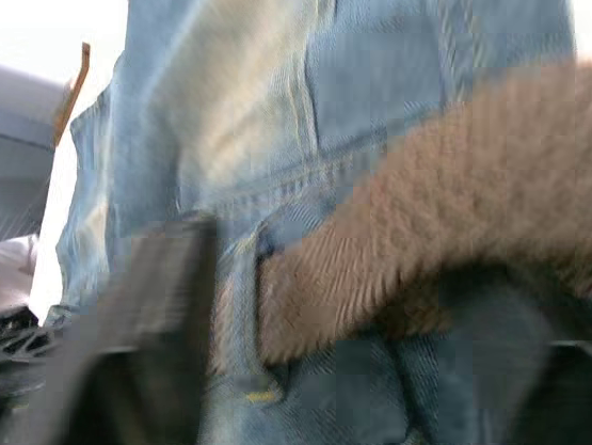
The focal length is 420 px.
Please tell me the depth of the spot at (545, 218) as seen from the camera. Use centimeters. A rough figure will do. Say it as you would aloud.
Seven centimetres
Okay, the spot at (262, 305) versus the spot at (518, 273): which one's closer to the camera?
The spot at (518, 273)
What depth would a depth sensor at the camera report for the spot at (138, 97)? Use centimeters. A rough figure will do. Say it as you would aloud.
Twenty-seven centimetres
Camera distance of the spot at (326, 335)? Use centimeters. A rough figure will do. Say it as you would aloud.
Eleven centimetres
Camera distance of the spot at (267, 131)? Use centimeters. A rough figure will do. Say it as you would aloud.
Eighteen centimetres
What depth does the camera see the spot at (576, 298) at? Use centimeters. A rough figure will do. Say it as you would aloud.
Six centimetres
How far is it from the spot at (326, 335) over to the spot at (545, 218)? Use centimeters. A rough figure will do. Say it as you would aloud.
Six centimetres
